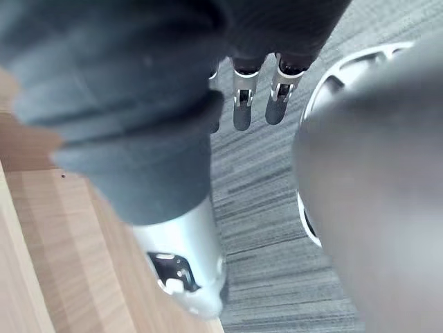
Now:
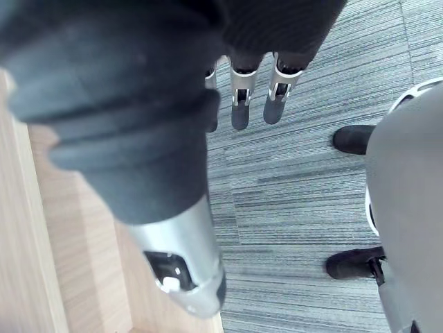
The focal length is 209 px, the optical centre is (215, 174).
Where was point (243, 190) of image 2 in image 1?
[218, 204]
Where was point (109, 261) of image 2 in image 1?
[110, 296]
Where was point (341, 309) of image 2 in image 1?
[328, 299]
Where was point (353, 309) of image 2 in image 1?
[338, 297]
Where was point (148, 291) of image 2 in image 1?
[150, 319]
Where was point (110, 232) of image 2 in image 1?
[108, 267]
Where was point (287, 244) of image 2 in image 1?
[266, 246]
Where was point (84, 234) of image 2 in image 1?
[83, 273]
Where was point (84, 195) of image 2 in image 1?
[79, 237]
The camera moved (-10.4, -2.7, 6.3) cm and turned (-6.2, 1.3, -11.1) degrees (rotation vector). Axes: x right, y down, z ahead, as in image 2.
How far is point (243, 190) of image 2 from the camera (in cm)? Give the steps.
Match in image 1: (218, 204)
Lens distortion: small
Without the rotation = (218, 204) rotated by (6.2, -1.3, 11.1) degrees = (210, 181)
Parallax in x = 210 - 243 = -33 px
Pixels from centre = 210 - 215 = -5 px
Depth = (focal length * move right - pixels from centre * move ahead) / parallax = (209 * (-10.4) - (-5) * 6.3) / (-33) = (-2173.6 - (-31.5)) / (-33) = -2142.1 / (-33) = 64.9 cm
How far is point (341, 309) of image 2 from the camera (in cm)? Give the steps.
Match in image 1: (328, 299)
Lens distortion: small
Without the rotation = (328, 299) rotated by (6.2, -1.3, 11.1) degrees = (293, 286)
Parallax in x = 293 - 341 = -48 px
Pixels from centre = 293 - 215 = 78 px
Depth = (focal length * move right - pixels from centre * move ahead) / parallax = (209 * (-10.4) - 78 * 6.3) / (-48) = (-2173.6 - 491.4) / (-48) = -2665 / (-48) = 55.5 cm
